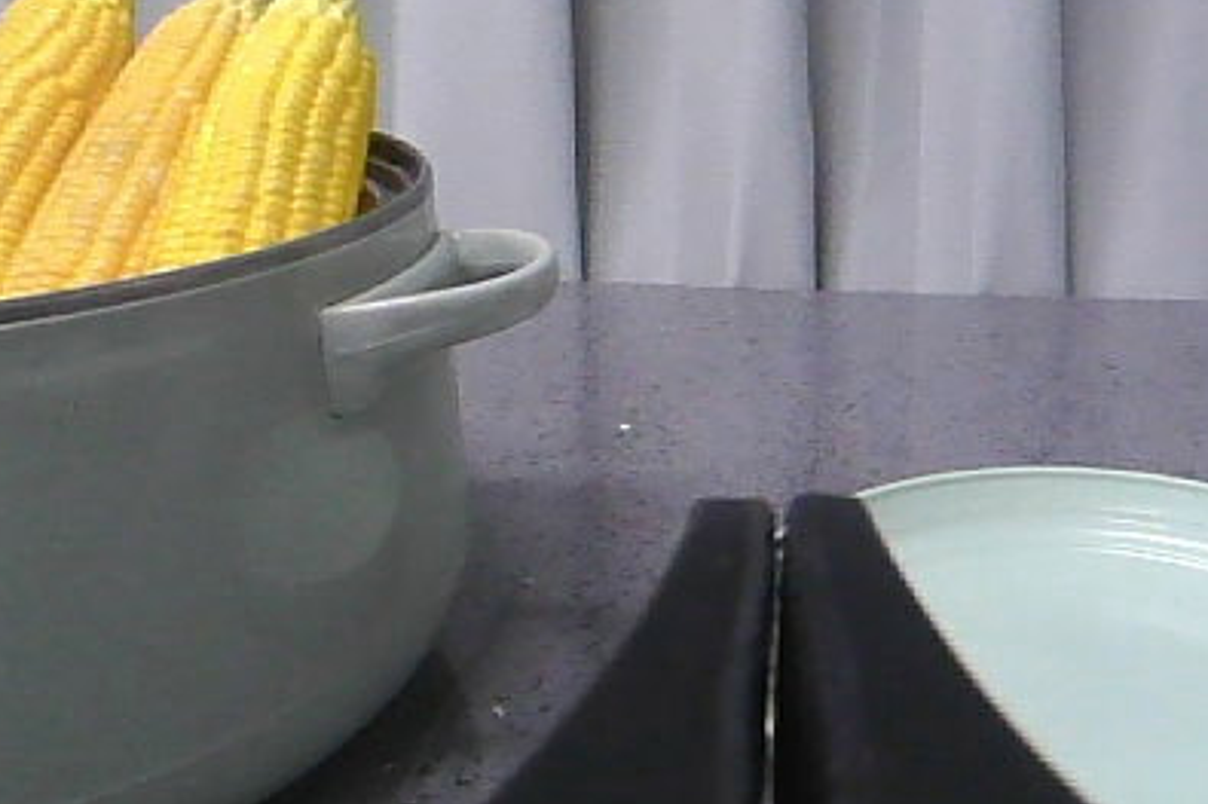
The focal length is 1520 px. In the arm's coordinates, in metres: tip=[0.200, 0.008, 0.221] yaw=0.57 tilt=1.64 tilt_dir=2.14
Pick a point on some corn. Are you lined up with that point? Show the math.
Corn: at (145, 129)
Going straight down, the gripper lands: below the picture
Offset right in the picture ≈ -0.170 m
Offset up in the picture ≈ 0.291 m
Picture right, in the arm's axes = (cos(yaw), sin(yaw)) = (cos(0.57), sin(0.57)) = (0.842, 0.540)
Picture up, in the arm's axes = (-sin(yaw), cos(yaw)) = (-0.540, 0.842)
Move = offset right · picture right + offset up · picture up = -0.170 · (0.842, 0.540) + 0.291 · (-0.540, 0.842) = (-0.300, 0.153) m
New position = tip + move = (0.200, 0.008) + (-0.300, 0.153) = (-0.100, 0.161) m
Distance to move = √((-0.300)² + 0.153²) = 0.337 m
Lined up (within 0.02 m)? 0.337 ≥ 0.02, so no
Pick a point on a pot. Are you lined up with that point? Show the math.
Pot: at (114, 588)
Going straight down, the gripper lands: below the picture
Offset right in the picture ≈ -0.127 m
Offset up in the picture ≈ 0.149 m
Picture right, in the arm's axes = (cos(yaw), sin(yaw)) = (cos(0.57), sin(0.57)) = (0.842, 0.540)
Picture up, in the arm's axes = (-sin(yaw), cos(yaw)) = (-0.540, 0.842)
Move = offset right · picture right + offset up · picture up = -0.127 · (0.842, 0.540) + 0.149 · (-0.540, 0.842) = (-0.187, 0.057) m
New position = tip + move = (0.200, 0.008) + (-0.187, 0.057) = (0.013, 0.065) m
Distance to move = √((-0.187)² + 0.057²) = 0.195 m
Lined up (within 0.02 m)? 0.195 ≥ 0.02, so no
